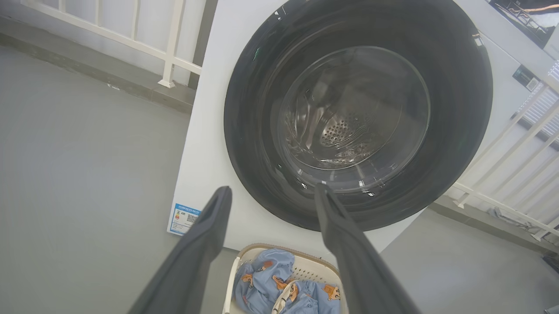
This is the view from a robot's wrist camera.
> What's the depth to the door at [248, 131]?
40 cm
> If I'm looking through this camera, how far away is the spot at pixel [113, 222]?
56 cm
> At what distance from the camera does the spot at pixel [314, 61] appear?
37 cm
